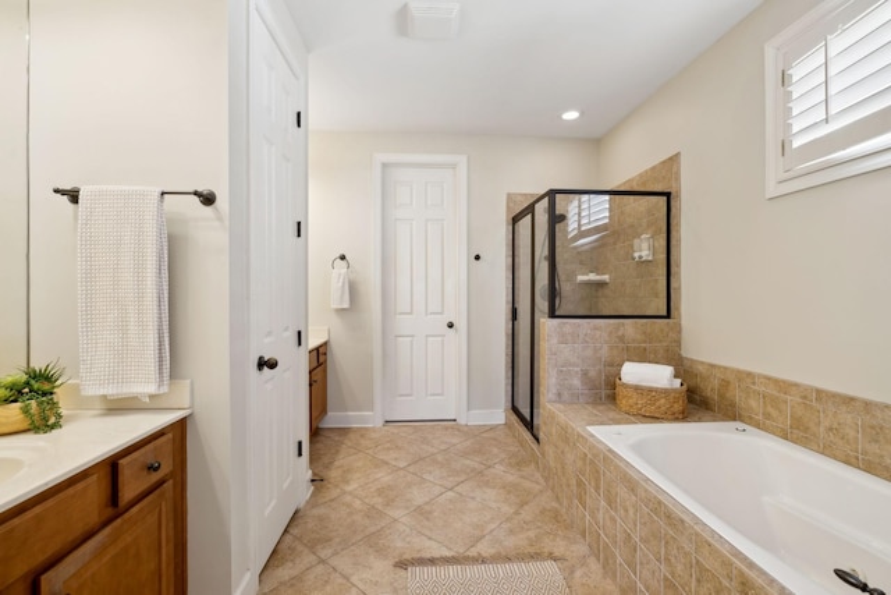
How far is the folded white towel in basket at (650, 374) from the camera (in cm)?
208.2
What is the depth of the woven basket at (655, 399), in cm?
199.8
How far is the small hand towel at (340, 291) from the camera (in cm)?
301.8
